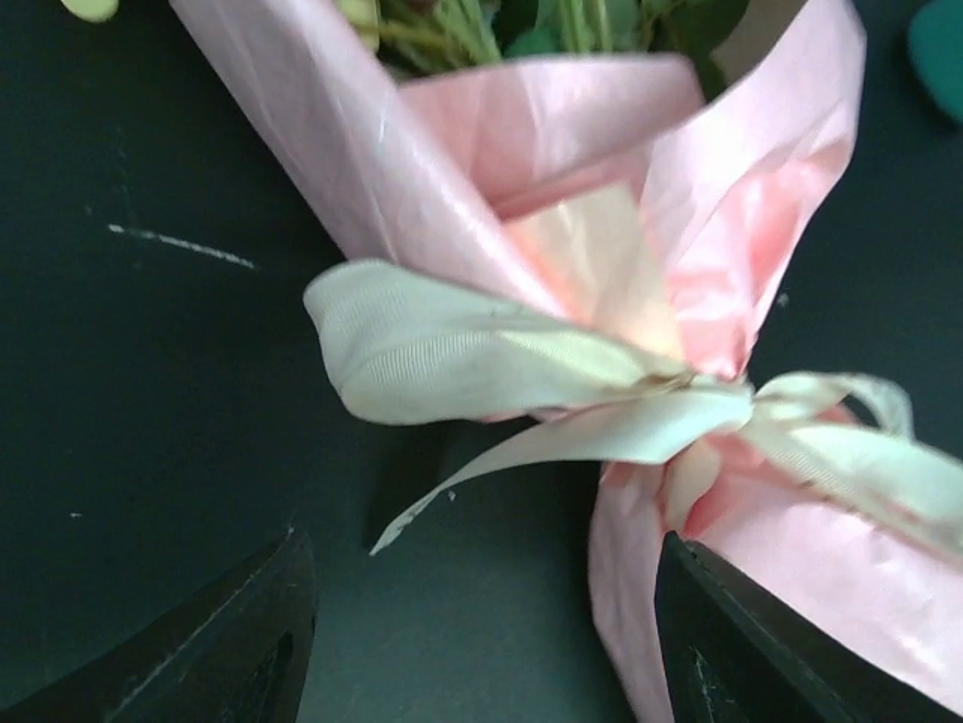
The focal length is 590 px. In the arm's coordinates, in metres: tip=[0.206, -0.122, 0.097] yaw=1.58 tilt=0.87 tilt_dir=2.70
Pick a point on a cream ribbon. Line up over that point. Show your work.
Cream ribbon: pixel (419, 350)
Going straight down, the gripper lands at: (345, 561)
Error right in the image ≈ -0.005 m, after correcting for the viewing angle (in raw pixels, the point is right of the landing spot)
Error up in the image ≈ 0.044 m
Image right, in the arm's axes = (cos(yaw), sin(yaw)) = (cos(1.58), sin(1.58)) = (-0.009, 1.000)
Image up, in the arm's axes = (-sin(yaw), cos(yaw)) = (-1.000, -0.009)
Move = error right × image right + error up × image up = -0.005 × (-0.009, 1.000) + 0.044 × (-1.000, -0.009) = (-0.044, -0.005) m
Goal = tip + move = (0.206, -0.122) + (-0.044, -0.005) = (0.162, -0.127) m
Distance to move = √((-0.044)² + (-0.005)²) = 0.044 m
Lined up before the move (within 0.02 m)? 0.044 ≥ 0.02, so no
